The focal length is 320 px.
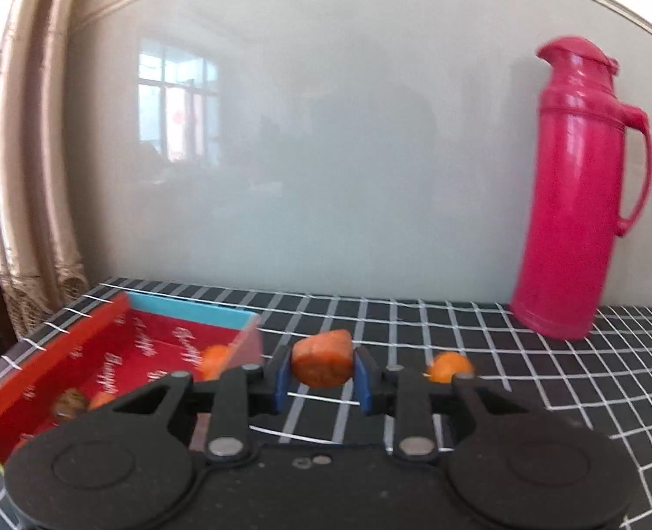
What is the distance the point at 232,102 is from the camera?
40.8 cm

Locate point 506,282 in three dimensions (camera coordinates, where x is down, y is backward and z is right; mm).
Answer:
(24, -426, 266)

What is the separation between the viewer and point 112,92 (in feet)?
1.390

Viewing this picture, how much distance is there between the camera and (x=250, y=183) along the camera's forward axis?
44.5 centimetres

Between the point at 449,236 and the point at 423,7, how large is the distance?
32.9cm

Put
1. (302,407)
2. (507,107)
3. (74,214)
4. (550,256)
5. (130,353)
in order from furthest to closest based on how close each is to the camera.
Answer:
(74,214), (507,107), (550,256), (130,353), (302,407)

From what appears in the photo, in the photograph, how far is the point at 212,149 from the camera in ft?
1.431

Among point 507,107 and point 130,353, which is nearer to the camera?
point 130,353

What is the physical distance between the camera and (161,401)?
0.248ft

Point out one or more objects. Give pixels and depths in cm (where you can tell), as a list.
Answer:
- pink thermos (579, 190): 27.6 cm
- red cardboard box (48, 364)
- checked tablecloth (526, 373): 27.3 cm

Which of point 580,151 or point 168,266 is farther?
point 168,266

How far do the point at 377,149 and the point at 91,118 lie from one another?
0.524m

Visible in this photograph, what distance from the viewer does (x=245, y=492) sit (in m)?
0.043

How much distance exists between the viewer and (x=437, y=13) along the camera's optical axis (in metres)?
0.320

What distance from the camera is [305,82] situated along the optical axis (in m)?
0.386

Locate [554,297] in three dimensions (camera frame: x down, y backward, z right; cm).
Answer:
(3.7, -32.1, 27.8)

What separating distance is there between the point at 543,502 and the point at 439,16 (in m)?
0.488

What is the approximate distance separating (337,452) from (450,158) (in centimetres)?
41.1
